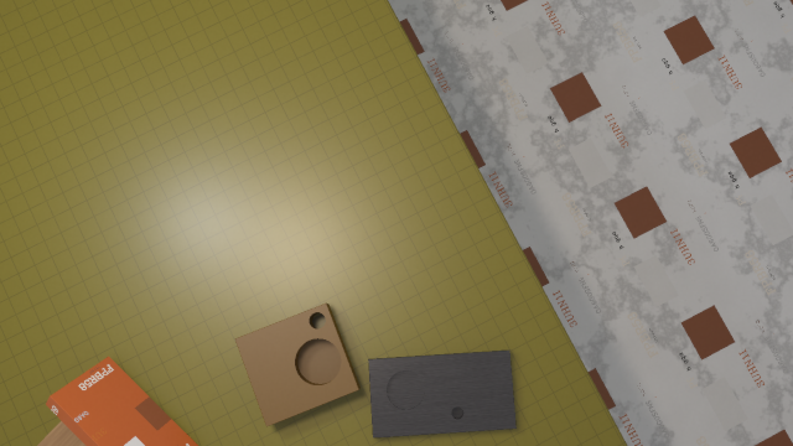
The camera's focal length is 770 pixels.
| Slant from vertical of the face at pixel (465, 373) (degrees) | 90 degrees |
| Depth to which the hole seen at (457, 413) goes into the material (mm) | 12 millimeters |
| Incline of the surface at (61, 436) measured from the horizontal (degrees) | 0 degrees |
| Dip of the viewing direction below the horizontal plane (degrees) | 82 degrees |
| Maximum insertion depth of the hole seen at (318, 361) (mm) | 23 millimeters |
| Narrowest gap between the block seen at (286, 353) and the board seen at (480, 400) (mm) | 10 millimeters |
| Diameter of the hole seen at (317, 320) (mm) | 17 millimeters |
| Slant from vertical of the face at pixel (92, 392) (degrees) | 41 degrees |
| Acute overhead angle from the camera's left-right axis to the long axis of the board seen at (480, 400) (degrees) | 4 degrees |
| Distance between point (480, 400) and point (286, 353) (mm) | 204 millimeters |
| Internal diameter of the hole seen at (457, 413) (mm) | 13 millimeters |
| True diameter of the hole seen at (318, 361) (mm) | 47 millimeters |
